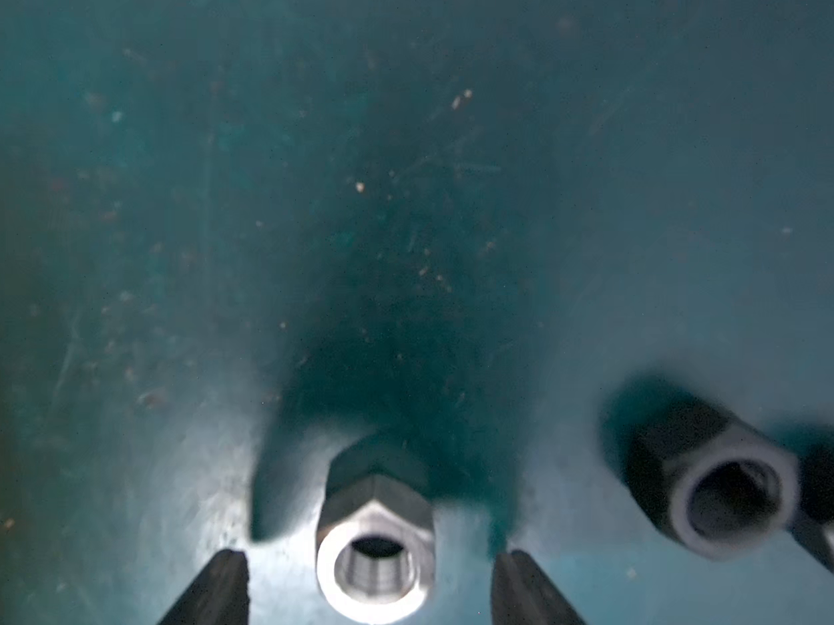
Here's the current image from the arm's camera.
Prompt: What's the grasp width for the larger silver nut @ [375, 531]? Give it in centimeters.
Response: approx. 2.3 cm

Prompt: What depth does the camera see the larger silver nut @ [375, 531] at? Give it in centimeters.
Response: approx. 8.7 cm

